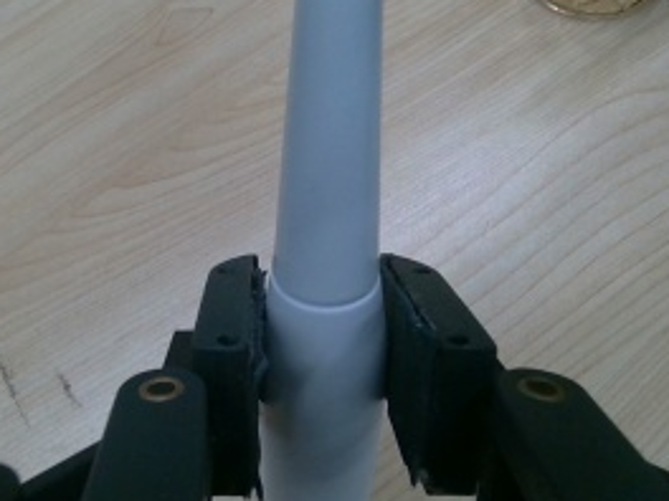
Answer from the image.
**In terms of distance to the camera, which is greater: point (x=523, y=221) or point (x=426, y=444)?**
point (x=523, y=221)

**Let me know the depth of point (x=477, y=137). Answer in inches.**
9.8

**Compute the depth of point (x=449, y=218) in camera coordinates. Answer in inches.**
9.4

